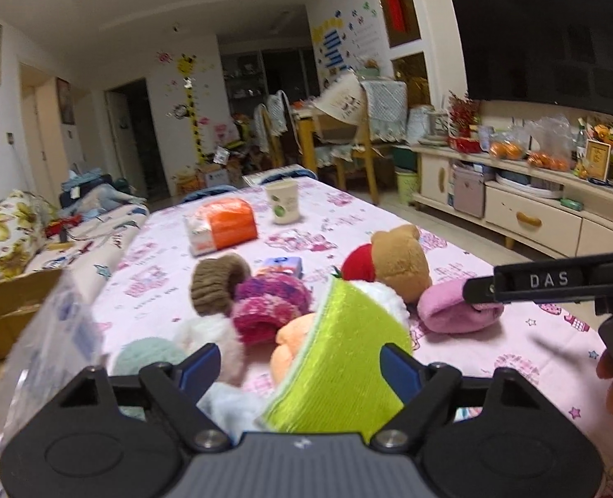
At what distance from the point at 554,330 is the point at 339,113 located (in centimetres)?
170.4

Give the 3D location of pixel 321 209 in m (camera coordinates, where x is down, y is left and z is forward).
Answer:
(-0.075, -0.028, 0.587)

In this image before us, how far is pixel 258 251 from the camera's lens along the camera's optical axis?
0.43 metres

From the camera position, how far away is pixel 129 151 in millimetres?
3500

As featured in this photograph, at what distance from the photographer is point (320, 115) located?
1752 millimetres

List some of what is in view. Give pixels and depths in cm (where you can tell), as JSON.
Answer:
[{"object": "pink tablecloth", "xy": [345, 218], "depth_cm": 51.8}, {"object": "plastic bag", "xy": [47, 358], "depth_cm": 14.6}, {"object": "cardboard box", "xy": [10, 300]}, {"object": "orange plush", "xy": [293, 346]}, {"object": "paper cup", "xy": [285, 201], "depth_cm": 52.0}, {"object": "brown knit roll", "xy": [217, 284], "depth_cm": 26.4}]

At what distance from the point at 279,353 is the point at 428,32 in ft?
6.25

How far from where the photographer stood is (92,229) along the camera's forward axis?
47.04 inches

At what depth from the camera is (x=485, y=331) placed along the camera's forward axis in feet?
0.73

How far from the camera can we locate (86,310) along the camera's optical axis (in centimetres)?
23.0

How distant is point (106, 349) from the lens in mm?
262

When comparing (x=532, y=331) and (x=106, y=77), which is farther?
(x=106, y=77)

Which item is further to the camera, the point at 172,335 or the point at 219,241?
the point at 219,241

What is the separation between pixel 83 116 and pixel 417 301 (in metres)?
3.80

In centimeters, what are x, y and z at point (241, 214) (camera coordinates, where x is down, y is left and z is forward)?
(-5.3, 9.9, 46.7)

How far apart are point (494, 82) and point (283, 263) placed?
1433 millimetres

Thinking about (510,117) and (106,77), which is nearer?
(510,117)

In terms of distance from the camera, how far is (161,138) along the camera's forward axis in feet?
10.70
